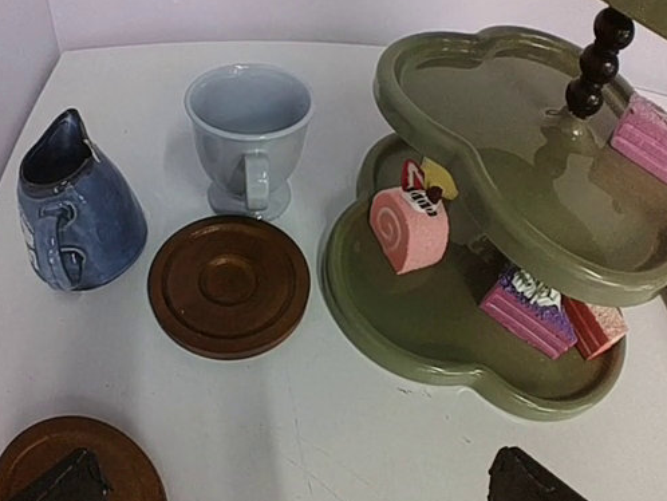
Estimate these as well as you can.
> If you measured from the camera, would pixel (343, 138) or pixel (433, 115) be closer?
Pixel (433, 115).
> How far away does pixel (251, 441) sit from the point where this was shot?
246 mm.
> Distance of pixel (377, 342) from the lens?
286 mm.
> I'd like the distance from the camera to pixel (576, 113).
235 mm.
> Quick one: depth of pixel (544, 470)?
82 mm.
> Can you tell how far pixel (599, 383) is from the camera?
287 mm.
